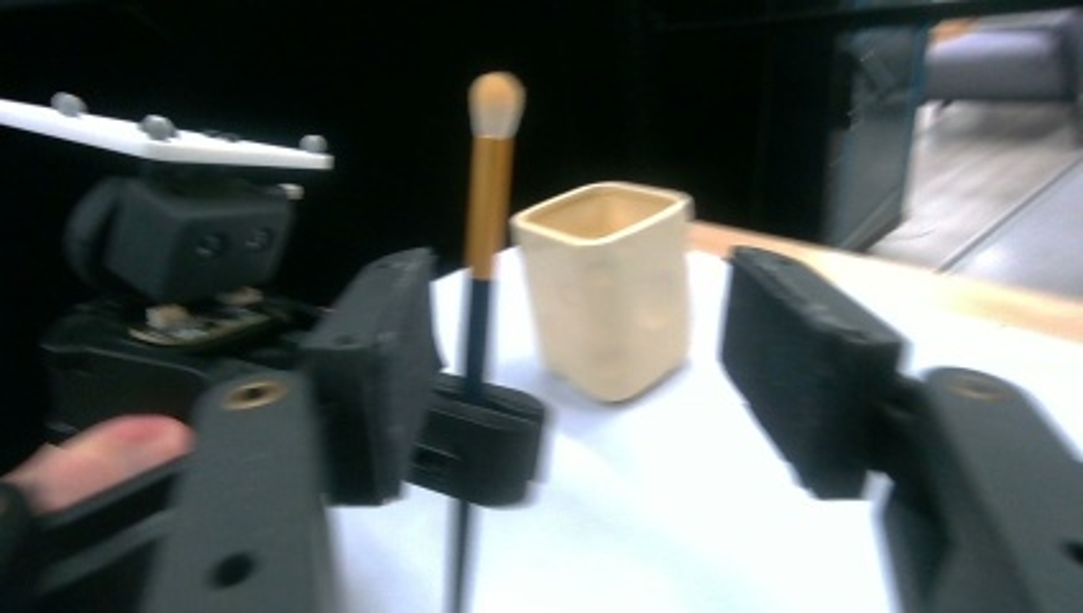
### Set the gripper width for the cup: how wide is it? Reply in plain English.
I'd estimate 9.3 cm.

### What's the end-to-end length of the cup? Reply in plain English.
It comes to about 13.8 cm.

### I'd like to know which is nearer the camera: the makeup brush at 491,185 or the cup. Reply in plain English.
That would be the makeup brush.

